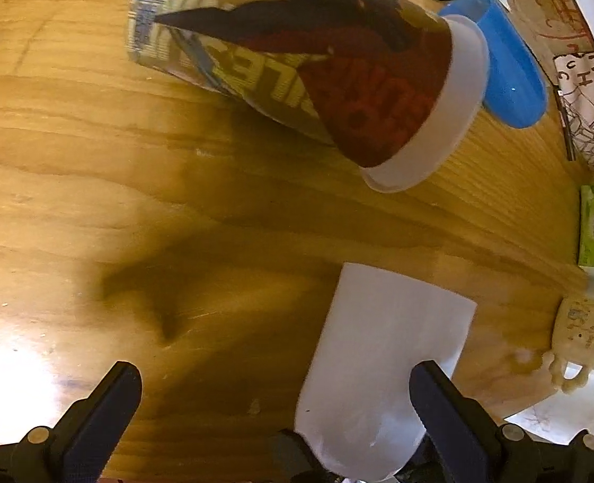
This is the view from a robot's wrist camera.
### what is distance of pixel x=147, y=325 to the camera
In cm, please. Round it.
Somewhere near 12 cm.

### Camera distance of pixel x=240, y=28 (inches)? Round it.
About 3 in.

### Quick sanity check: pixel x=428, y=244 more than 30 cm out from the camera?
no

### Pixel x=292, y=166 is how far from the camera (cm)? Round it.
Approximately 15 cm.

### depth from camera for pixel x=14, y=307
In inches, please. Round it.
That's 4 in.

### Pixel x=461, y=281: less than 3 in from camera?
no

